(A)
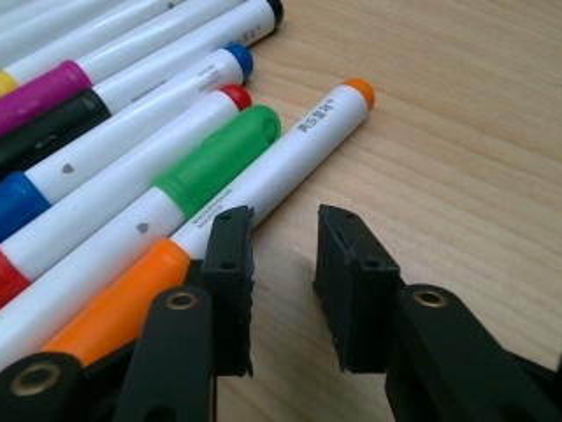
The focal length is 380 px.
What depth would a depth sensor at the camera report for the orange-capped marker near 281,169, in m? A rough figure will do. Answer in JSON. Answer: {"value_m": 0.12}
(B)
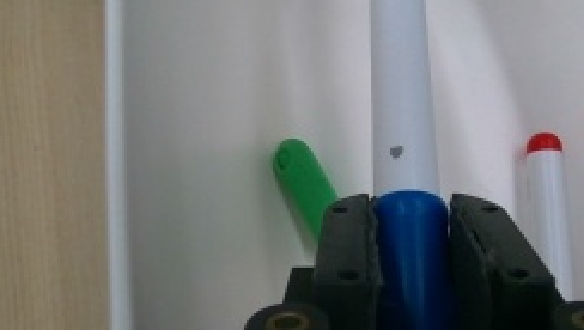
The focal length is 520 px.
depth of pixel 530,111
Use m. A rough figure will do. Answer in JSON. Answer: {"value_m": 0.22}
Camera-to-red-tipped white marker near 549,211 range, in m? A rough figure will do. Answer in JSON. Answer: {"value_m": 0.19}
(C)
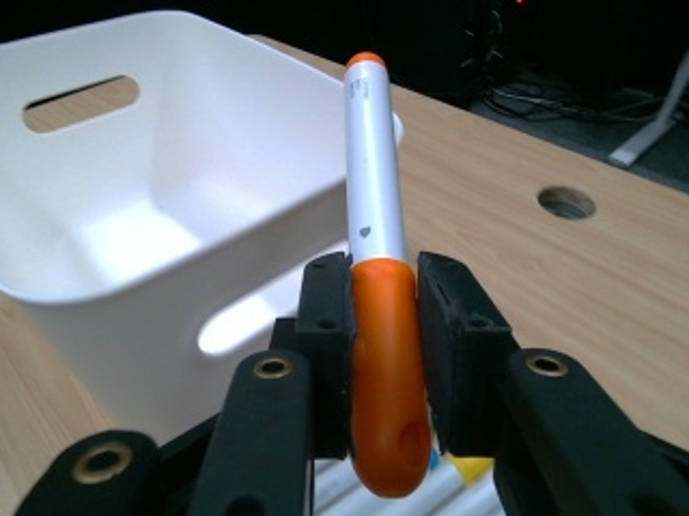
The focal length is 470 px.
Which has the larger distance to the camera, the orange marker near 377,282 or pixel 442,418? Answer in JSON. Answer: {"value": "orange marker near 377,282"}
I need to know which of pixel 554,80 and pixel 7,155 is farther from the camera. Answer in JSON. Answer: {"value": "pixel 554,80"}
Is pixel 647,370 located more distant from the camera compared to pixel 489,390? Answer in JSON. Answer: {"value": true}
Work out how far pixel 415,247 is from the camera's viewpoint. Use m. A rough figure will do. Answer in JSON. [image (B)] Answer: {"value_m": 0.10}
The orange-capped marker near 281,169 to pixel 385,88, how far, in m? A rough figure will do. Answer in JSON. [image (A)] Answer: {"value_m": 0.07}
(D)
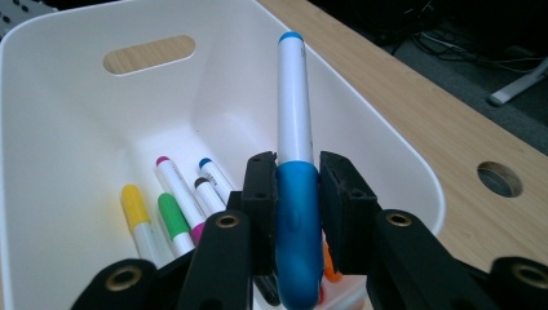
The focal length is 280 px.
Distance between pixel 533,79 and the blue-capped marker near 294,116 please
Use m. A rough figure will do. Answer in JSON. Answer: {"value_m": 1.97}
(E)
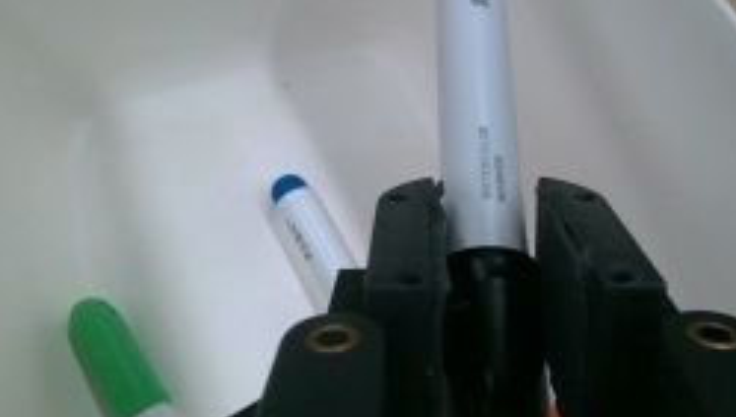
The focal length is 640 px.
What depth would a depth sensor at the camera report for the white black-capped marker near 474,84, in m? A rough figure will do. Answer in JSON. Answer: {"value_m": 0.12}
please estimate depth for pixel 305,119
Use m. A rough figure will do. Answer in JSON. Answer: {"value_m": 0.28}
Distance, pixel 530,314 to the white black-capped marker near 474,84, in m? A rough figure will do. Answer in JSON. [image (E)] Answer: {"value_m": 0.05}
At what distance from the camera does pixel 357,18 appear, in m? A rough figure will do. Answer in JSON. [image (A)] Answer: {"value_m": 0.18}
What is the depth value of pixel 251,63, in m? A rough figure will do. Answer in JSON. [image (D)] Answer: {"value_m": 0.28}
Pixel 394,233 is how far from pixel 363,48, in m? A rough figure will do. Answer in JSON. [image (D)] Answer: {"value_m": 0.46}
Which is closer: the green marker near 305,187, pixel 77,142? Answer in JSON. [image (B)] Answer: {"value": "green marker near 305,187"}
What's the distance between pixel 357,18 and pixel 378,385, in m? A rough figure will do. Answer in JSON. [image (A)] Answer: {"value_m": 0.16}
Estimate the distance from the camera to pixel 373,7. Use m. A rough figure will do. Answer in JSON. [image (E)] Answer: {"value_m": 0.27}
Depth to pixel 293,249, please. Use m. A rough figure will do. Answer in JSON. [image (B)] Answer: {"value_m": 0.20}
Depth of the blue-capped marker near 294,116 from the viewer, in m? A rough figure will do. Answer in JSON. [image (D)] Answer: {"value_m": 0.12}
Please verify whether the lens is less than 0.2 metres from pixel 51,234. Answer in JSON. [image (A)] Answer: {"value": true}
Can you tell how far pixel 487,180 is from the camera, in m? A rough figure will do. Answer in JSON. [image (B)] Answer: {"value_m": 0.21}
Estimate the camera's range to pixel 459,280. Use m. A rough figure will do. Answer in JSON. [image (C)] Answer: {"value_m": 0.09}
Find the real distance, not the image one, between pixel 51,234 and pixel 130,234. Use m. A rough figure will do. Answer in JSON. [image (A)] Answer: {"value_m": 0.02}
